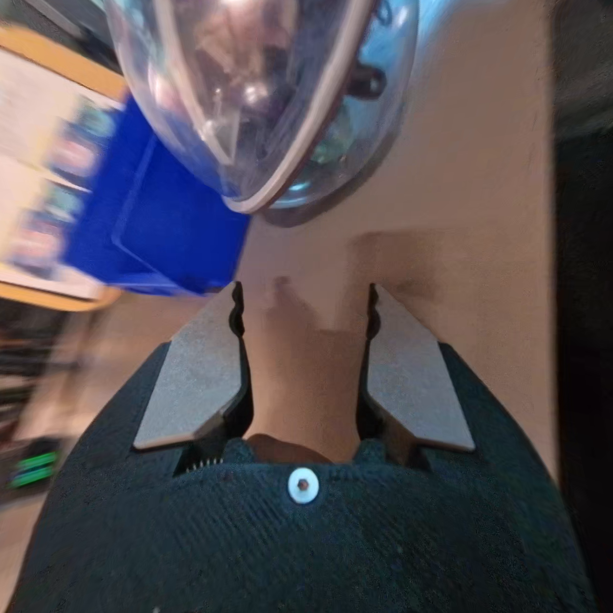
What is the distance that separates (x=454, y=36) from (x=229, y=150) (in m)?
0.181

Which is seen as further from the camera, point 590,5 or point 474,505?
point 590,5

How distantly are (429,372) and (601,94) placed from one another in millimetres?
158

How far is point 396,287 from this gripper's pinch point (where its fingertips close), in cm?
5.4

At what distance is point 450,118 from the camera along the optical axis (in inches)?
6.33

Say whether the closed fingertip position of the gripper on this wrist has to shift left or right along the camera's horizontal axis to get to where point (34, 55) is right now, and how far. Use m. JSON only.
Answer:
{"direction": "left", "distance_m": 0.356}

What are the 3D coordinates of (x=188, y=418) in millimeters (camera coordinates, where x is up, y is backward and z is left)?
(-29, -66, 30)

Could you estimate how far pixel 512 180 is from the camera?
0.430 ft

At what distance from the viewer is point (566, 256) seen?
4.38 inches

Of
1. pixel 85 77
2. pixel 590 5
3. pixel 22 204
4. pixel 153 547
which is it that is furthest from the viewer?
pixel 85 77

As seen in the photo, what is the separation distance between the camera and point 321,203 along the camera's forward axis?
0.211 metres

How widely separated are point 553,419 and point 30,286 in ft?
1.605

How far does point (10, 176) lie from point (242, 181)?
0.384 metres

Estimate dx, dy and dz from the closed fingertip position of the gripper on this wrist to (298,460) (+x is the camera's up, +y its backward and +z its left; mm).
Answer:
(-107, -1, 4)

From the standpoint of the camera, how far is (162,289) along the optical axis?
0.809 ft

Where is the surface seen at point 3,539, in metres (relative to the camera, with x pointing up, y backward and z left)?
(-0.371, -0.410, 0.484)

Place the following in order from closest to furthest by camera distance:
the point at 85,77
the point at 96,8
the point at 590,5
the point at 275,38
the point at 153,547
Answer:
the point at 153,547, the point at 275,38, the point at 590,5, the point at 85,77, the point at 96,8

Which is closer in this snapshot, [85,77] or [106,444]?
[106,444]

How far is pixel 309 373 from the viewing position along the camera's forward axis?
17.2 cm

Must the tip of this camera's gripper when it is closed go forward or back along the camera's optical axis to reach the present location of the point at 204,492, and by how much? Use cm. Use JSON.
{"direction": "back", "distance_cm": 10.3}

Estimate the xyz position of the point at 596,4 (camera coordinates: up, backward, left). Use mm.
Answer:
(150, -128, -145)

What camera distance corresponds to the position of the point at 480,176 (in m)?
0.141

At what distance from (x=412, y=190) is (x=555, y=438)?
0.144m

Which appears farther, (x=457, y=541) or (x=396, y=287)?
(x=396, y=287)

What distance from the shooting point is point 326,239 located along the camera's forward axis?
19.6cm

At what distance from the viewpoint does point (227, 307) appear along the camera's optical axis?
107 mm

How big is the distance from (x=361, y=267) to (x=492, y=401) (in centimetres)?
11.5
